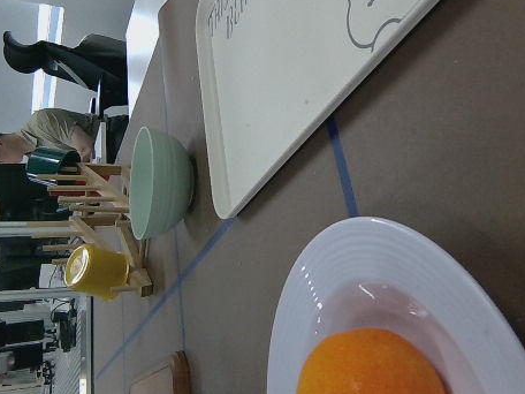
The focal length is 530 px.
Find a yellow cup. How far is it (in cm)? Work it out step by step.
Position in the image: (94, 271)
Edges: (66, 263), (126, 279)
Apparent size = sqrt((126 - 66)^2 + (279 - 263)^2) = 62 px
True size: about 9.3 cm
Distance from the camera = focal length * true size / apparent size = 530 * 9.3 / 62 = 79.5 cm
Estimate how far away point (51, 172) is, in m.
0.942
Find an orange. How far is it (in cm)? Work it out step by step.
Position in the image: (363, 372)
Edges: (302, 372), (436, 372)
Apparent size = 436 - 302 = 134 px
True size: about 6.1 cm
Distance from the camera = focal length * true size / apparent size = 530 * 6.1 / 134 = 24.1 cm
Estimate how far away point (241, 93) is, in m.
0.500
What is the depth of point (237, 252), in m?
0.497
